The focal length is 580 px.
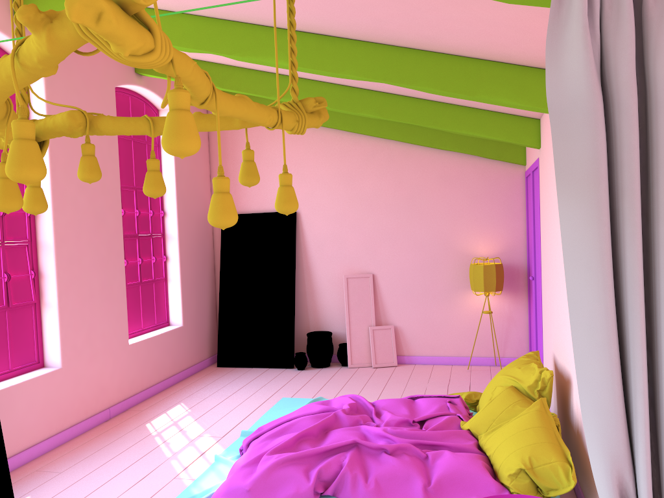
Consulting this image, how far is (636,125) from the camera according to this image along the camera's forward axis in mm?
1789

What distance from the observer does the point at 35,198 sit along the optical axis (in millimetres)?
2482

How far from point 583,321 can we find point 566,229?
1.04 ft

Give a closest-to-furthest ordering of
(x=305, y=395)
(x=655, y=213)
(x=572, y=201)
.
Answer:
(x=655, y=213) → (x=572, y=201) → (x=305, y=395)

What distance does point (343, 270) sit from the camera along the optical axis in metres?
8.20

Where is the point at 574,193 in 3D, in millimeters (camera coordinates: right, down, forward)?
(811, -207, 1920)

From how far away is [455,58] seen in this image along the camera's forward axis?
13.5 ft

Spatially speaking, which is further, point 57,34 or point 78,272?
point 78,272

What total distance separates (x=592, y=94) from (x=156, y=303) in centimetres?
656

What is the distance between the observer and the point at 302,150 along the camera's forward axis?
325 inches

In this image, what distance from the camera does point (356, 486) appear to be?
11.9ft

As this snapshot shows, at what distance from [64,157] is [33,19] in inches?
181

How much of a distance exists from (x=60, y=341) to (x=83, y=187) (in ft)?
5.10

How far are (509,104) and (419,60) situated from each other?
72 cm

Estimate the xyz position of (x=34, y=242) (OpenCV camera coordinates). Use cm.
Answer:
(-281, -13, 542)

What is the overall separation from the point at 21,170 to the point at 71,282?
175 inches

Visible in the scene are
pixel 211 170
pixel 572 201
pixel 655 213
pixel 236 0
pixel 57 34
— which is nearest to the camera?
pixel 57 34

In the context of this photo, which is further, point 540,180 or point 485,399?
point 540,180

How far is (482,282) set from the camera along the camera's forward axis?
724 centimetres

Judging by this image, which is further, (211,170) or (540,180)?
(211,170)

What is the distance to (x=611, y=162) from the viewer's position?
187 cm

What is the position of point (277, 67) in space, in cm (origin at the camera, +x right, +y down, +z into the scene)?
(-23, -79, 240)

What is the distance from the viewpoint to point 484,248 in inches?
304
